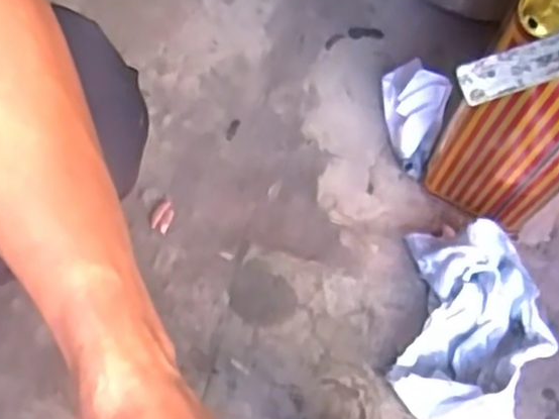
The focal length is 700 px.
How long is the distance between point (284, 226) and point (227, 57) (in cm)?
18.1

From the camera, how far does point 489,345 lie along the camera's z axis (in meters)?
0.586

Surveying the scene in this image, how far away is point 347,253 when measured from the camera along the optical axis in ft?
2.063

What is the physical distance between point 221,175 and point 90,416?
38.3cm

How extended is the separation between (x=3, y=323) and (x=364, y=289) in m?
0.318

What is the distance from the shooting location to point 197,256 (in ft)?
2.060

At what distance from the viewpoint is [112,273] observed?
30.8 cm

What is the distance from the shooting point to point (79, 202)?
0.314 meters

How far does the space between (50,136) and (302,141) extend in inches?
14.64

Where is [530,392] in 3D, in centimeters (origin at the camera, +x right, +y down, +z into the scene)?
(21.9, 16.0, 59.5)

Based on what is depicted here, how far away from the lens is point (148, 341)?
1.020ft

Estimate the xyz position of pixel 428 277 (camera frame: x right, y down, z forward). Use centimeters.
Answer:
(13.0, 6.0, 60.9)

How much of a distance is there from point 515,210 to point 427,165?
0.087 meters

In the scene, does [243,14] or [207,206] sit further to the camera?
[243,14]

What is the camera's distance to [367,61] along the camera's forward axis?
68.8cm

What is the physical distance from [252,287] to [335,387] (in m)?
0.113

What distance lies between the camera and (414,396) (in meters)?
0.571

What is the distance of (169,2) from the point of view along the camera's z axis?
727 mm

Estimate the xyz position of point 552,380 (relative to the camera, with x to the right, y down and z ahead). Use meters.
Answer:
(0.240, 0.150, 0.599)
